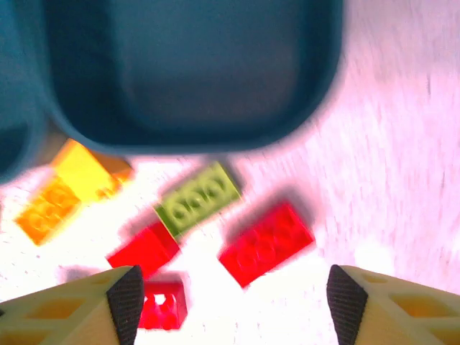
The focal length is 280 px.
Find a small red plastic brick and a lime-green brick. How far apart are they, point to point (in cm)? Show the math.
Small red plastic brick: pixel (280, 235), depth ≈ 19.2 cm
Lime-green brick: pixel (205, 194), depth ≈ 20.8 cm
Offset across the image ≈ 5.9 cm
Depth offset = 20.8 - 19.2 = 1.6 cm
Straight-line distance = sqrt(offset across the image^2 + depth offset^2) = sqrt(5.9^2 + 1.6^2) = 6.1 cm
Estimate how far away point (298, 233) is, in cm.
18.9
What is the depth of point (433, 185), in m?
0.19
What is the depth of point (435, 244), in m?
0.20
